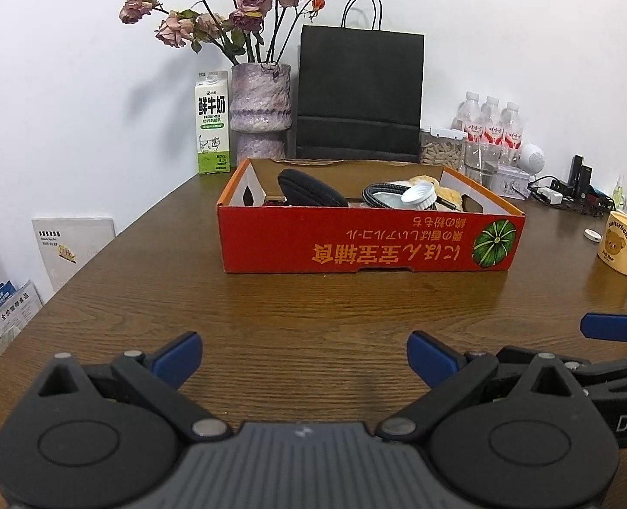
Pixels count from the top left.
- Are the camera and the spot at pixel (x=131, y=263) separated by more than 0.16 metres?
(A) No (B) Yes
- B
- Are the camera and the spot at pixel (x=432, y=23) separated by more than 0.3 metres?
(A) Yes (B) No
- A
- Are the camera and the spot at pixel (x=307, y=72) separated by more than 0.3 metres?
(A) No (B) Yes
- B
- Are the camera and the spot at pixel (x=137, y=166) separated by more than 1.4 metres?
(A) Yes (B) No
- B
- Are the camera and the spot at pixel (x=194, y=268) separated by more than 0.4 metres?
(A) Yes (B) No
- B
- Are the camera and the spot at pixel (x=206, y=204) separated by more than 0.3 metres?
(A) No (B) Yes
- B
